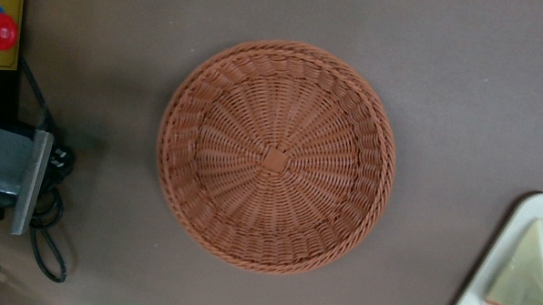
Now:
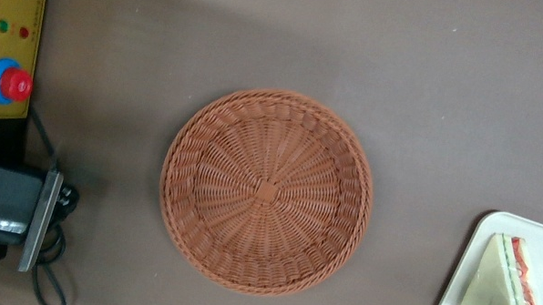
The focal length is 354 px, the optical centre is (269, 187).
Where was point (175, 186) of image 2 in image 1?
[174, 150]
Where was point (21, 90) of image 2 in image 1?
[4, 37]
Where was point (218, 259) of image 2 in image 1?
[220, 231]
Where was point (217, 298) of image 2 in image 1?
[220, 272]
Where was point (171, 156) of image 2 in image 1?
[169, 116]
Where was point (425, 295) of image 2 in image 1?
[449, 282]
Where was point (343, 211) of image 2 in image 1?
[361, 185]
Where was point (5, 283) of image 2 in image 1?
[5, 245]
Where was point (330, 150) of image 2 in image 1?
[349, 115]
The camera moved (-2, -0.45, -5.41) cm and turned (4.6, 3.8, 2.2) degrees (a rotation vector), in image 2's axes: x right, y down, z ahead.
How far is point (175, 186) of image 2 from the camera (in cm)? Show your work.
Same point in image 1: (174, 150)
Lens distortion: small
Without the rotation = (174, 150) rotated by (-4.6, -3.8, -2.2) degrees = (148, 182)
Disparity in x = 148 − 175 = -27 px
Pixels from centre = 148 − 269 = -121 px
Depth = (focal length × move right − pixels from centre × move ahead) ÷ disparity = (354 × (-2) − (-121) × (-5.41)) ÷ (-27) = (-708 − 654.61) ÷ (-27) = -1362.61 ÷ (-27) = 50.5 cm
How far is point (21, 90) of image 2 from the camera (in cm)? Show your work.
Same point in image 1: (4, 37)
Lens distortion: small
Without the rotation = (4, 37) rotated by (-4.6, -3.8, -2.2) degrees = (-31, 73)
Disparity in x = -31 − 21 = -52 px
Pixels from centre = -31 − 269 = -300 px
Depth = (focal length × move right − pixels from centre × move ahead) ÷ disparity = (354 × (-2) − (-300) × (-5.41)) ÷ (-52) = (-708 − 1623) ÷ (-52) = -2331 ÷ (-52) = 44.8 cm
